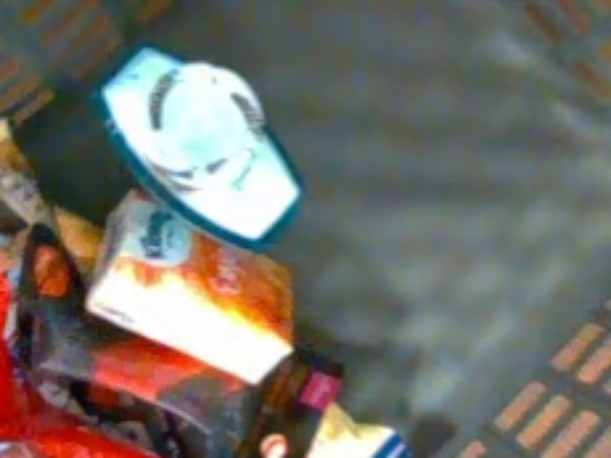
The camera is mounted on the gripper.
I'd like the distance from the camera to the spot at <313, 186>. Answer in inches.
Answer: 15.4
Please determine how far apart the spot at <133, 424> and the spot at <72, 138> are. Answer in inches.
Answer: 4.9
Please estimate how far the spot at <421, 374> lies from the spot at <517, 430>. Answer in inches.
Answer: 2.1
